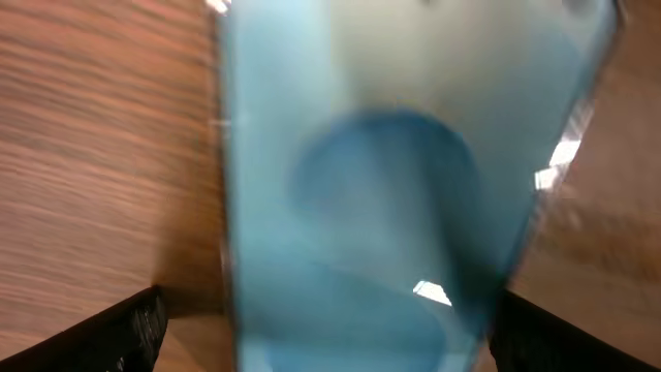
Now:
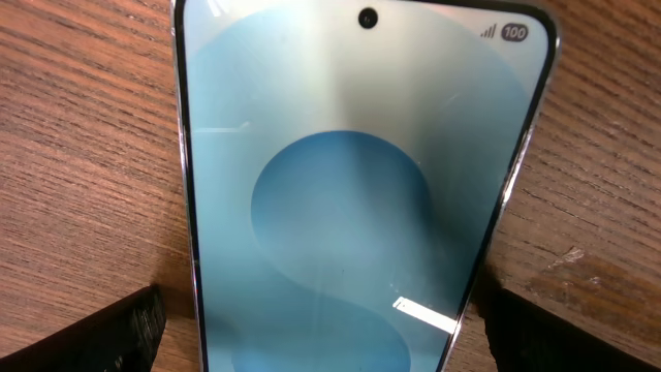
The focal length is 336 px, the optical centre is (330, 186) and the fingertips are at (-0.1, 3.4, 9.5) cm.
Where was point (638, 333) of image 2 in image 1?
[628, 272]
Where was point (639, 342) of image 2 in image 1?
[630, 280]
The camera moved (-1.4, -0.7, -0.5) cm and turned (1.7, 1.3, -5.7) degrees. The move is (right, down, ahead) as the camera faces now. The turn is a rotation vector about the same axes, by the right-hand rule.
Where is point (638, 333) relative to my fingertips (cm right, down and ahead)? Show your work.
In image 1: (628, 272)
Lens distortion: small
With the camera's turn undone = (628, 272) rotated by (-1.7, -1.3, 5.7) degrees = (607, 310)
Shift in x = 607 − 638 = -31 px
Pixels from centre = 607 − 330 = 277 px
Depth = (focal length × move right − pixels from centre × move ahead) / shift = (336 × (-1.4) − 277 × (-0.5)) / (-31) = (-470.4 − (-138.5)) / (-31) = -331.9 / (-31) = 10.7 cm
Right of the camera = (x − centre x) × depth / focal length = (638 − 330) × 10.7 / 336 = 9.8 cm
Down from the camera = (y − centre y) × depth / focal length = (333 − 186) × 10.7 / 336 = 4.7 cm
From the fingertips = (right, down, depth) − fingertips = (9.8, 4.7, 10.7) − (-0.1, 3.4, 9.5) = (9.9, 1.3, 1.2) cm
Between the fingers? no
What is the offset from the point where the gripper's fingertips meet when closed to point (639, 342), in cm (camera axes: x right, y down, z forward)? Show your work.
In image 1: (630, 280)
Lens distortion: small
With the camera's turn undone = (630, 280) rotated by (-1.7, -1.3, 5.7) degrees = (608, 318)
Shift in x = 608 − 639 = -31 px
Pixels from centre = 608 − 330 = 278 px
Depth = (focal length × move right − pixels from centre × move ahead) / shift = (336 × (-1.4) − 278 × (-0.5)) / (-31) = (-470.4 − (-139)) / (-31) = -331.4 / (-31) = 10.7 cm
Right of the camera = (x − centre x) × depth / focal length = (639 − 330) × 10.7 / 336 = 9.8 cm
Down from the camera = (y − centre y) × depth / focal length = (342 − 186) × 10.7 / 336 = 5.0 cm
From the fingertips = (right, down, depth) − fingertips = (9.8, 5.0, 10.7) − (-0.1, 3.4, 9.5) = (9.9, 1.6, 1.2) cm
Between the fingers? no
